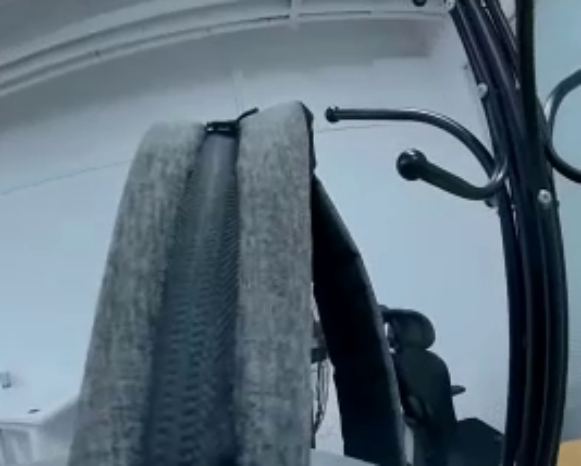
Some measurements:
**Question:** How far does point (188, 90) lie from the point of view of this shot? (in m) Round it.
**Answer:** 2.0

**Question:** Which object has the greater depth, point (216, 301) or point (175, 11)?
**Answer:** point (175, 11)

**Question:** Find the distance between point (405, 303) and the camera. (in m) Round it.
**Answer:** 1.8

